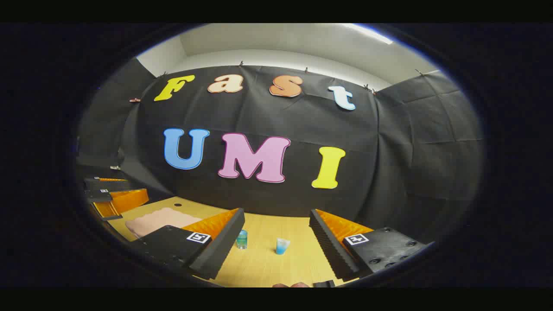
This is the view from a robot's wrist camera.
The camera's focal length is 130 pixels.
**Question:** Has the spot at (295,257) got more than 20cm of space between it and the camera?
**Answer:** yes

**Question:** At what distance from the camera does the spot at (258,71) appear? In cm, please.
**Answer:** It's roughly 65.0cm from the lens.

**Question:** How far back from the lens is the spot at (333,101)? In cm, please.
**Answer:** Close to 69.1cm.

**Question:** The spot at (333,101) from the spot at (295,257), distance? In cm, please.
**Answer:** Best guess: 99.9cm.

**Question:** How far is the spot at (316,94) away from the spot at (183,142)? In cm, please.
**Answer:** It's about 93.2cm.

